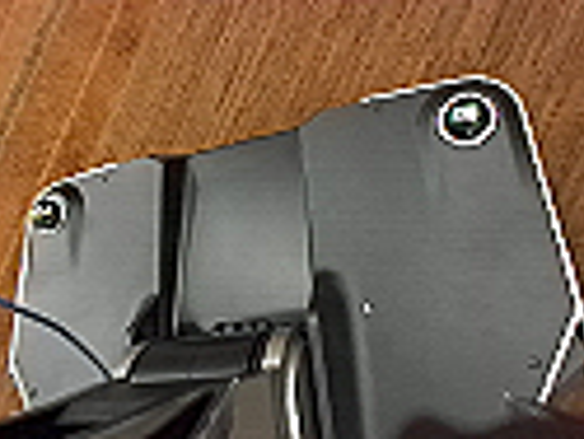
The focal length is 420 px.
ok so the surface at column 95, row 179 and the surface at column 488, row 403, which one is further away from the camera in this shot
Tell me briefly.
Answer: The surface at column 95, row 179 is further away.
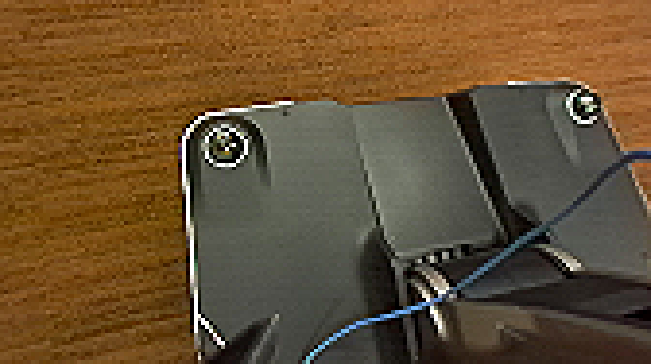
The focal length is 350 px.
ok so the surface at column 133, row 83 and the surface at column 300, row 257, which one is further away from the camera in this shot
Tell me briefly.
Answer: The surface at column 133, row 83 is further away.
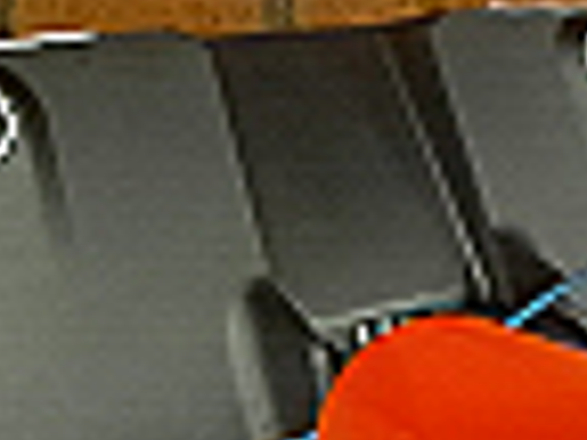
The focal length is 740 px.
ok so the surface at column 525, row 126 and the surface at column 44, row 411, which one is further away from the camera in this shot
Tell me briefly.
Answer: The surface at column 525, row 126 is further away.
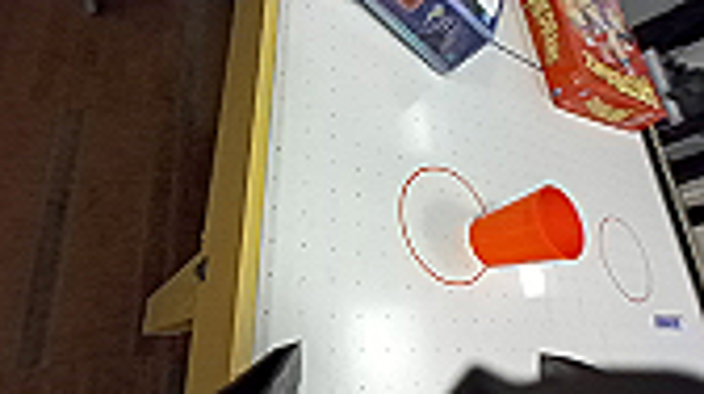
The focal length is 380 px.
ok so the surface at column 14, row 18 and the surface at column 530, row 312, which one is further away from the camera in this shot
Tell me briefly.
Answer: The surface at column 14, row 18 is further away.
